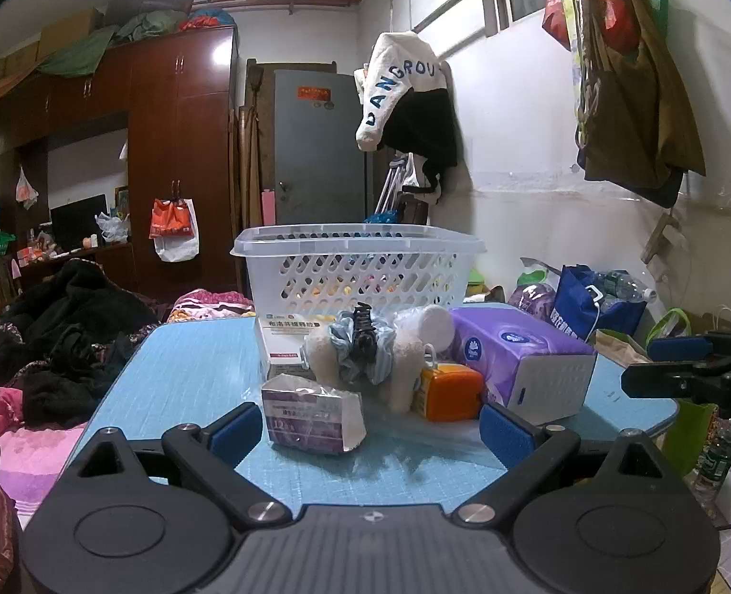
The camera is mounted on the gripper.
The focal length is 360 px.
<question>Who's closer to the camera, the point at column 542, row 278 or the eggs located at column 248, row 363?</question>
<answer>no eggs in view</answer>
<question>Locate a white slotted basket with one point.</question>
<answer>column 358, row 268</answer>
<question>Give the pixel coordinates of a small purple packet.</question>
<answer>column 313, row 416</answer>
